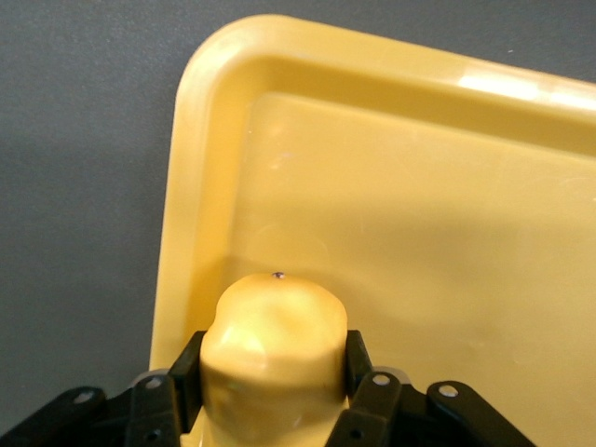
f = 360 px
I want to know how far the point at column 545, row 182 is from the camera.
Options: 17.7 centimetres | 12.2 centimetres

17.7 centimetres

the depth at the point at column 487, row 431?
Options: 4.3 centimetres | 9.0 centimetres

9.0 centimetres

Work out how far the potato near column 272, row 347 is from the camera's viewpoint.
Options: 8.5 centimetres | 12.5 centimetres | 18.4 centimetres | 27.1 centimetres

12.5 centimetres

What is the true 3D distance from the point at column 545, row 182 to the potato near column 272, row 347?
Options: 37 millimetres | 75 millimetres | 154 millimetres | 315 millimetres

154 millimetres

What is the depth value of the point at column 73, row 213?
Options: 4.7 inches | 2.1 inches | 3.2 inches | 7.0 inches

7.0 inches

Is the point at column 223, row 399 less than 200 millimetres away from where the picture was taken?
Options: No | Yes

Yes

